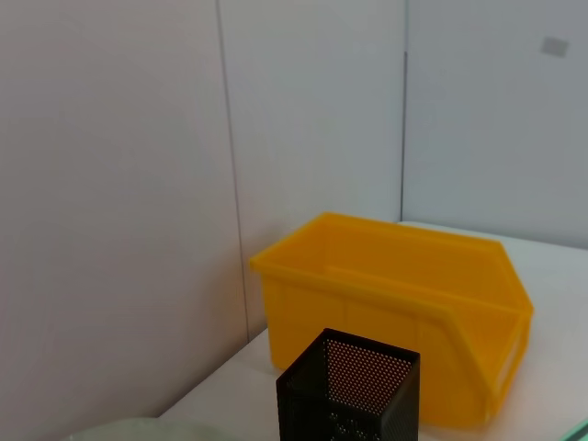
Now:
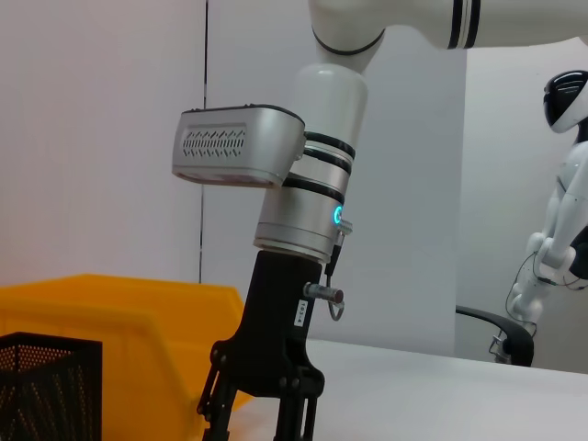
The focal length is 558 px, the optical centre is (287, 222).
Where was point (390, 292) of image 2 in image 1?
out of view
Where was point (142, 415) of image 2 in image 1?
[434, 391]
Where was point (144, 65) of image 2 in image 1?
out of view
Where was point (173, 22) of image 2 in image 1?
out of view
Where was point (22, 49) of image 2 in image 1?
out of view
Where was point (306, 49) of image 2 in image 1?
out of view
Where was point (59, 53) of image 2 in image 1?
out of view
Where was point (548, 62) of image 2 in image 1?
out of view
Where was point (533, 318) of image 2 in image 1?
out of view
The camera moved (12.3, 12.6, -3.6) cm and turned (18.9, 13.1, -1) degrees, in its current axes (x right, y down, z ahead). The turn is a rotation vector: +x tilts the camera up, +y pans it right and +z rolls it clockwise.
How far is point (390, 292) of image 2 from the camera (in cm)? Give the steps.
Match in image 1: out of view, so can't triangulate
Estimated depth ≈ 82.4 cm
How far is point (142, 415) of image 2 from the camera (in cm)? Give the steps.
Match in image 1: (434, 391)
Lens distortion: small
Corrected for the turn = (434, 391) rotated by (-18.9, -13.1, 1) degrees = (311, 615)
Disparity in y = 615 - 415 = 200 px
Pixels from centre = 615 - 222 = 393 px
Depth = (focal length × move down - pixels from centre × move ahead) / disparity = (558 × 12.6 - 393 × (-3.6)) / 200 = (7030.8 - (-1414.8)) / 200 = 8445.6 / 200 = 42.2 cm
